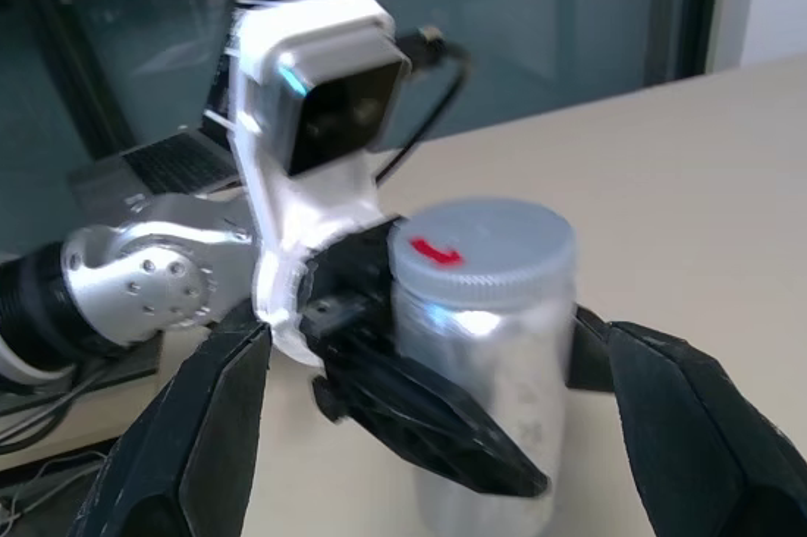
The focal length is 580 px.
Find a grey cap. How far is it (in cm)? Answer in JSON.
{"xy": [470, 251], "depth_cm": 16.0}
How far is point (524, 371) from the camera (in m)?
0.16
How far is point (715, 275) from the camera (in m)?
0.40
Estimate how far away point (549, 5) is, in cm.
114.4
